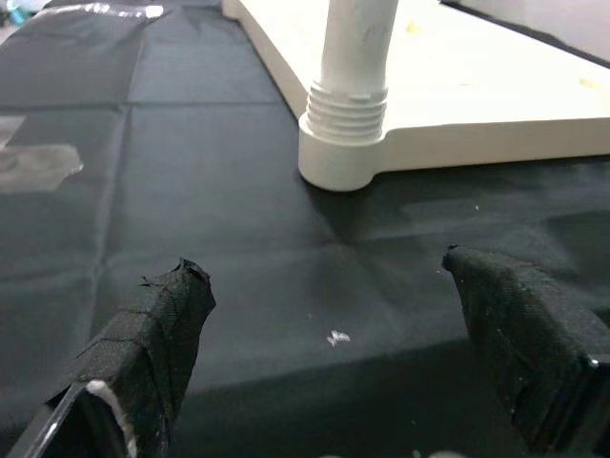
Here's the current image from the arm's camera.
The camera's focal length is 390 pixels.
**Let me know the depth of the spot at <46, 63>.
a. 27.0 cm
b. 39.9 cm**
b.

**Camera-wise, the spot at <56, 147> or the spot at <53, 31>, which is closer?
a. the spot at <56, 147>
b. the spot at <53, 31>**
a.

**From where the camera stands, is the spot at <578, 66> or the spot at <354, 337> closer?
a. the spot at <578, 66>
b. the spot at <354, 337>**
b.

